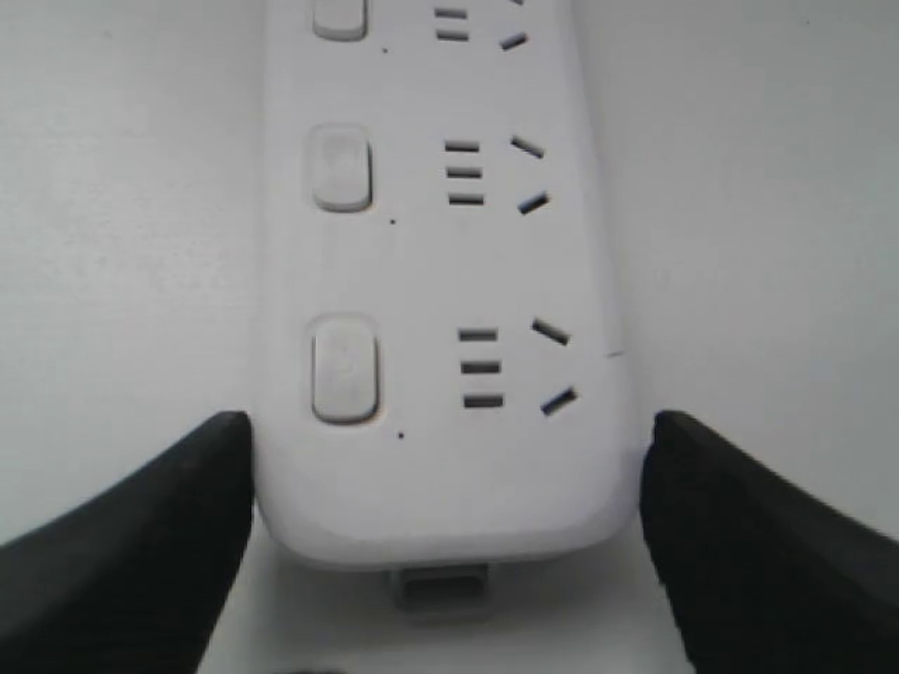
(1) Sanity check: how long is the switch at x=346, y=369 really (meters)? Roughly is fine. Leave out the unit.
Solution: 0.02
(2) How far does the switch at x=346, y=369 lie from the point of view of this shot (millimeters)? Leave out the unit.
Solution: 124
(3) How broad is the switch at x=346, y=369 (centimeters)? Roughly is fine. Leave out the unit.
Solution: 1
